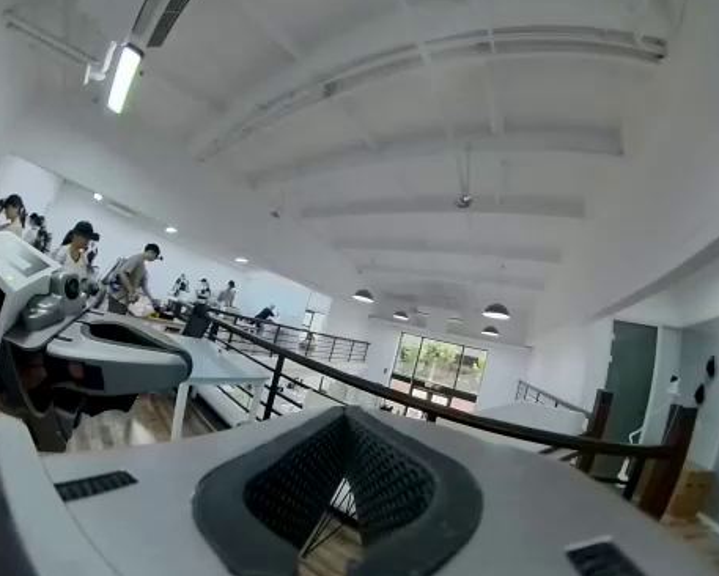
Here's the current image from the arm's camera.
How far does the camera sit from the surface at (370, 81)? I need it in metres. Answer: 1.81 meters
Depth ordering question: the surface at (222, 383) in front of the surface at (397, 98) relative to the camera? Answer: yes
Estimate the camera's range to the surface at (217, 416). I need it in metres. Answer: 2.23 meters
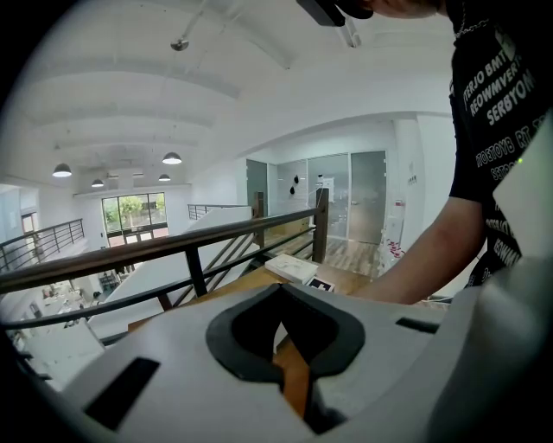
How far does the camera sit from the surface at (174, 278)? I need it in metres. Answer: 1.47 meters
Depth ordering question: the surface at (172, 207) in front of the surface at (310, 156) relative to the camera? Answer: no
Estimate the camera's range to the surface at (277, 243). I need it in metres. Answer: 1.08 meters
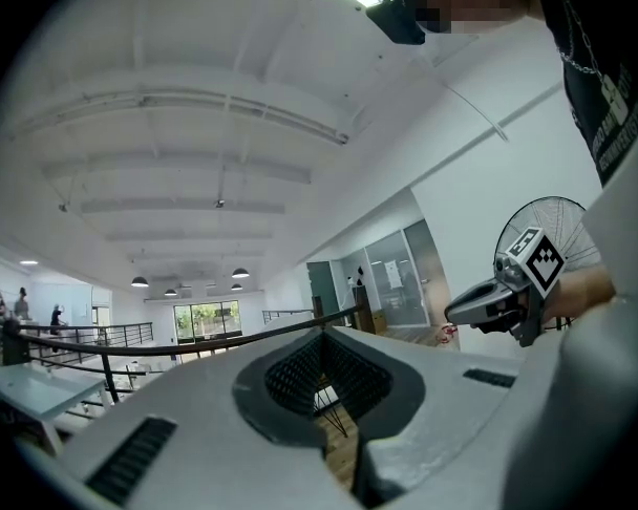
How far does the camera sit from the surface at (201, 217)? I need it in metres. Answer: 3.75 meters
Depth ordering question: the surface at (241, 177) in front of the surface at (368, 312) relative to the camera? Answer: no
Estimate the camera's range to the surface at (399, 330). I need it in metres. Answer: 3.63 meters
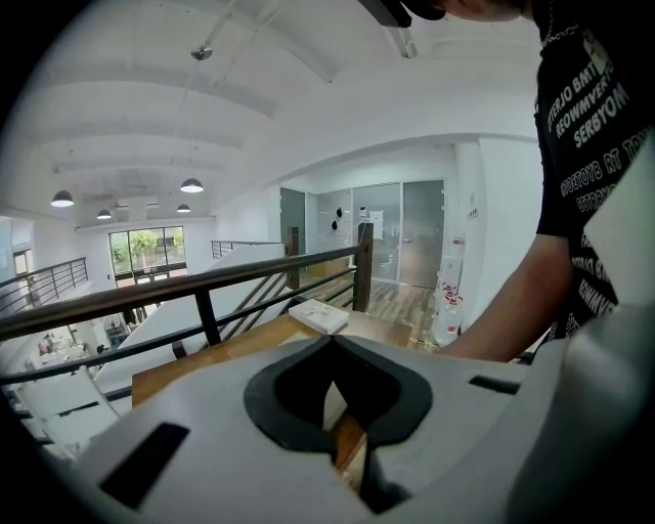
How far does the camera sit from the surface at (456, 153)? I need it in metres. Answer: 2.26 meters
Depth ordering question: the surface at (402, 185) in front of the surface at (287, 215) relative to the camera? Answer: yes
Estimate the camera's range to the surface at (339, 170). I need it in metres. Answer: 4.07 meters
